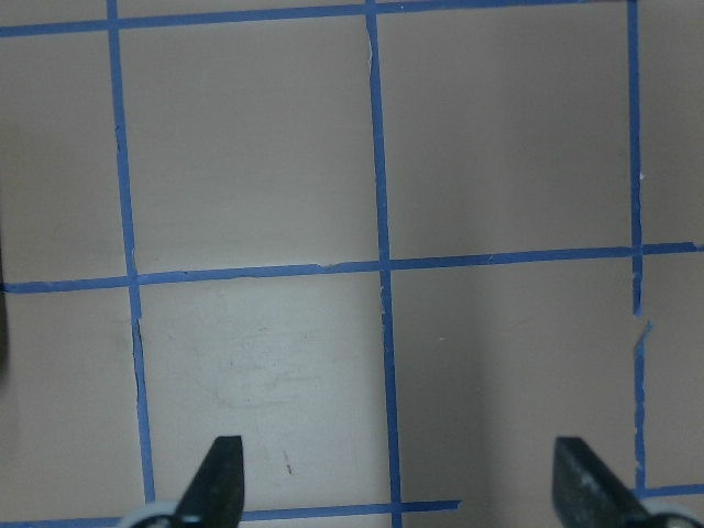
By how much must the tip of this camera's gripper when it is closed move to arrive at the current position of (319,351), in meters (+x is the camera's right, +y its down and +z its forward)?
(-0.048, 0.026, 0.328)

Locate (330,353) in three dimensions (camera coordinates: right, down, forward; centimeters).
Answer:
(-2.5, 8.7, 48.9)

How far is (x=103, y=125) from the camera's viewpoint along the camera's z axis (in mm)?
474

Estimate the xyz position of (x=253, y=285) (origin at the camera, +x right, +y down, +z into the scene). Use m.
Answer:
(-0.098, 0.021, 0.484)

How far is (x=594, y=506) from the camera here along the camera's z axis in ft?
0.393

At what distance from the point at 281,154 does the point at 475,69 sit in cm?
19.7

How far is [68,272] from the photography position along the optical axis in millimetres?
482

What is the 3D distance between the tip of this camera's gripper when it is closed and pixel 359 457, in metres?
0.359

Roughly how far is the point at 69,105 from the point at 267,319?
0.272 metres

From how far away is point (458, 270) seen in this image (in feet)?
1.589

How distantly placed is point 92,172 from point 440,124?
12.94 inches

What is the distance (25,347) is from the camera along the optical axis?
1.596 feet

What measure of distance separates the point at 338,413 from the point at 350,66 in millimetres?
328

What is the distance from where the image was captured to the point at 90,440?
1.616 feet

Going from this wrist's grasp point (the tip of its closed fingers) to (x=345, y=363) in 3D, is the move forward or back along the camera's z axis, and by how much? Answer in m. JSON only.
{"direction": "forward", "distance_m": 0.329}

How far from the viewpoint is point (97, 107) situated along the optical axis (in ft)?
1.552

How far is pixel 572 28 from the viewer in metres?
0.470

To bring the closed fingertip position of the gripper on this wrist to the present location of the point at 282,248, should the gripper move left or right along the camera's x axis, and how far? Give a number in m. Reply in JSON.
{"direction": "left", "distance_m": 0.083}

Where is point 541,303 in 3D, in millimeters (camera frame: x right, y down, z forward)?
(177, 38, 487)

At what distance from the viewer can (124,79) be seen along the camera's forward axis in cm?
47.2

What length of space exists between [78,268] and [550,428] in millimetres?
478

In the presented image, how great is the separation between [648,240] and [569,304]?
0.096m
